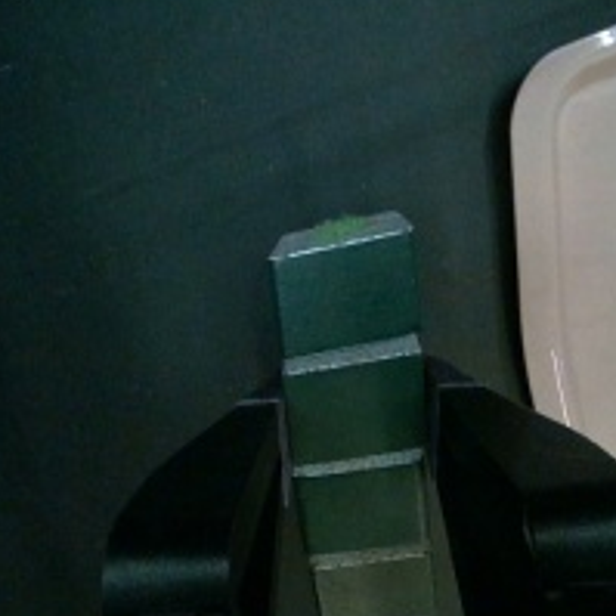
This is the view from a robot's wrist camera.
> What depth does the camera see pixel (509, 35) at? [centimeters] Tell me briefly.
Estimated at 15 cm.
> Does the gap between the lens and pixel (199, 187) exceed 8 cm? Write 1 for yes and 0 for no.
1
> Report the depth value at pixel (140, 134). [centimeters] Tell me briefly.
Its depth is about 17 cm.
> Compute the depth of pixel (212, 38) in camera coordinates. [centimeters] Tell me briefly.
I'd say 16 cm.
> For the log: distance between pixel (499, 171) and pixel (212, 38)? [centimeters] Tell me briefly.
Roughly 10 cm in a straight line.
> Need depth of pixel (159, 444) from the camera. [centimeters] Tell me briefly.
That's 18 cm.
